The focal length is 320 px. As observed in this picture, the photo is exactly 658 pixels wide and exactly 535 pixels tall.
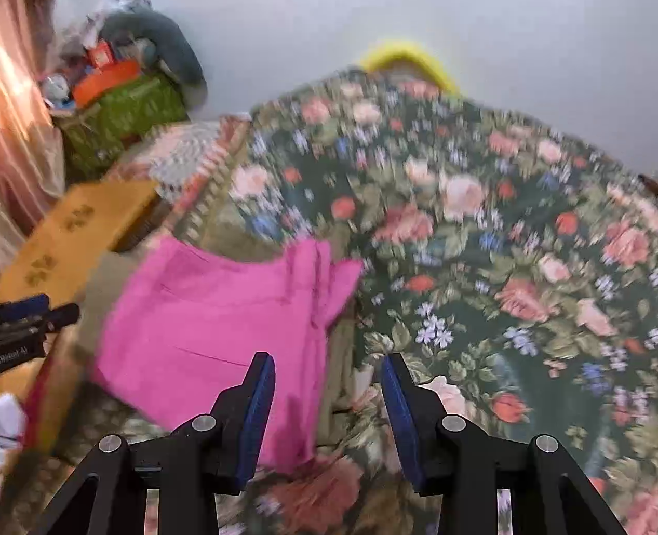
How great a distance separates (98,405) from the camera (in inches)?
9.24

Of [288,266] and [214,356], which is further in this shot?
[288,266]

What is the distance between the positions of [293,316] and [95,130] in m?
1.322

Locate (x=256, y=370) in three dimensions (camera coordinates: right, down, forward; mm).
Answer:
(-24, 34, 101)

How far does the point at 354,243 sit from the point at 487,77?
3.415ft

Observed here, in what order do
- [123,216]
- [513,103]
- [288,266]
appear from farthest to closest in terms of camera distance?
[513,103], [123,216], [288,266]

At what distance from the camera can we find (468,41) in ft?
2.764

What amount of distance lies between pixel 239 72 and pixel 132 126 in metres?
0.497

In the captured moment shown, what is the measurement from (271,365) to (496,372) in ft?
0.440

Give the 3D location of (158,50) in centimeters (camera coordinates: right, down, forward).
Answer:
(-69.2, -90.7, 96.1)

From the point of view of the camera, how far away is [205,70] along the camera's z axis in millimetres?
1160

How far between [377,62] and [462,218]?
0.968 meters

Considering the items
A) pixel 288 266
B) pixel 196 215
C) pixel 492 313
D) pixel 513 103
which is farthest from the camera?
pixel 513 103

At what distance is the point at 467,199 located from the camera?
1.050 feet

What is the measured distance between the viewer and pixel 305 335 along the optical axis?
196 millimetres

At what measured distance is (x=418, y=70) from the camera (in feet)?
3.199

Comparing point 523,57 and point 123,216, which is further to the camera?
point 523,57

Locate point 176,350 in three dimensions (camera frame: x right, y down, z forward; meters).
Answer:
(-0.122, 0.065, 0.229)

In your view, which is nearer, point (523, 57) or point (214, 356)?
point (214, 356)

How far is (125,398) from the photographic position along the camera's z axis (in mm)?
218

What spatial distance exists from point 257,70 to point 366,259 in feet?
3.891

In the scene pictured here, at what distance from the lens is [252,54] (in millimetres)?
1074

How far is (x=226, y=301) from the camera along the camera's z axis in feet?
0.824
